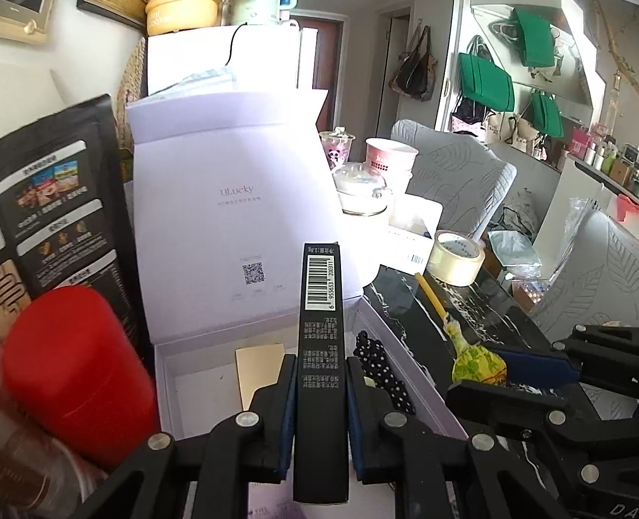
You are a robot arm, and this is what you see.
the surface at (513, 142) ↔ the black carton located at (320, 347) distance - 252cm.
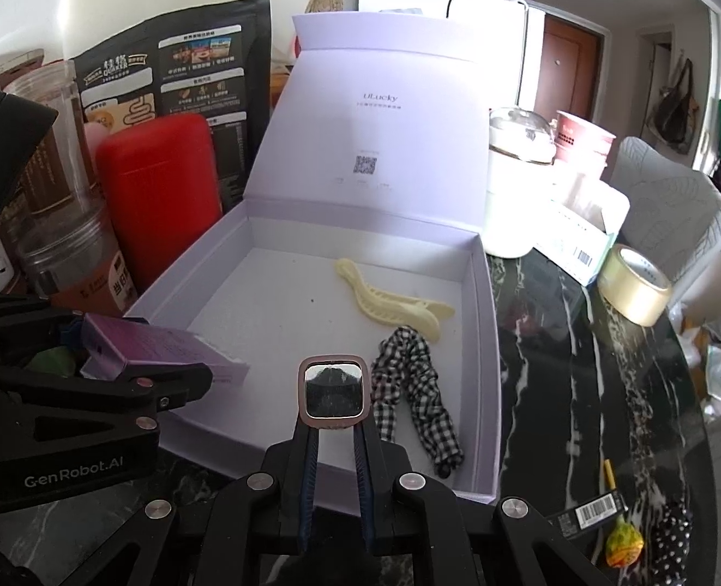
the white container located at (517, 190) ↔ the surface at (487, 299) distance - 16cm.
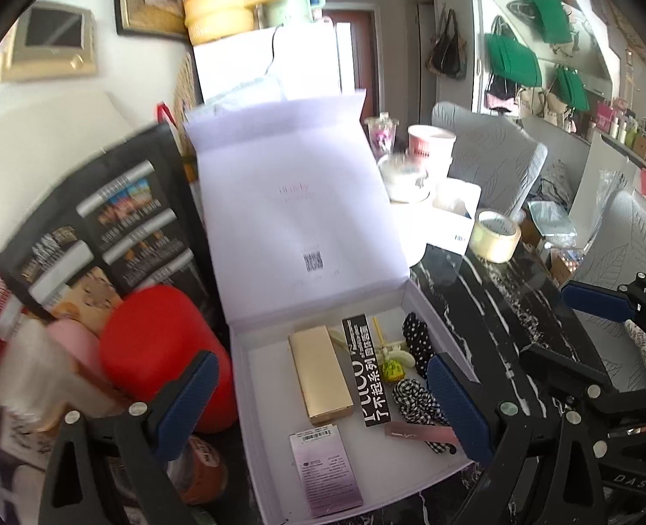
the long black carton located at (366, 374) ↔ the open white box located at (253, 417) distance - 13cm.
